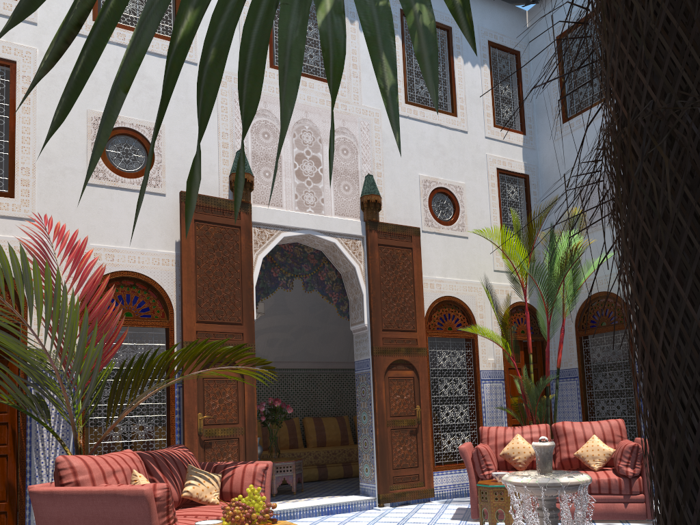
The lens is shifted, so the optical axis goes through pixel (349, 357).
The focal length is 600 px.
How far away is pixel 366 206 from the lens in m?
5.32

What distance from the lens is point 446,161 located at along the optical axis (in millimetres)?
5936

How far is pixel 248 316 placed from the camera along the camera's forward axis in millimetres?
4673

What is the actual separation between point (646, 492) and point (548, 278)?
1871 millimetres

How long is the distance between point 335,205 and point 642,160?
4.97 metres

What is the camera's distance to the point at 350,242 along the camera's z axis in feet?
17.3

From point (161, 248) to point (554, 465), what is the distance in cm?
342

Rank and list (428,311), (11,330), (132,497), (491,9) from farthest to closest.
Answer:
(491,9) → (428,311) → (11,330) → (132,497)

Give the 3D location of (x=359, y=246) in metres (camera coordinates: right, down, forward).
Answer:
(0.08, -0.98, 5.32)

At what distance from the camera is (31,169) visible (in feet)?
13.4

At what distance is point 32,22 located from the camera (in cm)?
419

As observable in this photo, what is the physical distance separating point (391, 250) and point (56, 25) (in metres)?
3.06

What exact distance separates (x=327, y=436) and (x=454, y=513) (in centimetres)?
269

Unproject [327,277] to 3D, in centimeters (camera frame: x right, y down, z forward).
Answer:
(-21, -73, 546)

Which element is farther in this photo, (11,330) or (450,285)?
(450,285)

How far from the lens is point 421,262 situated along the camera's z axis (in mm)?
5564

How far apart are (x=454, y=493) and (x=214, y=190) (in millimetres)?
3392

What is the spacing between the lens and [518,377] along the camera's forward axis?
16.7ft

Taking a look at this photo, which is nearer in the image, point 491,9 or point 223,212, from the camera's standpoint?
point 223,212

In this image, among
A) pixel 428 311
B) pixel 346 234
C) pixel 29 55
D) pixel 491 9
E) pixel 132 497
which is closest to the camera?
pixel 132 497

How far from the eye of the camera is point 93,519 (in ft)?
8.48

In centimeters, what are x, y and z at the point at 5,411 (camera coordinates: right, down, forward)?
(-226, 35, 393)

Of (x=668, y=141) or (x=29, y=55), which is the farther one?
(x=29, y=55)
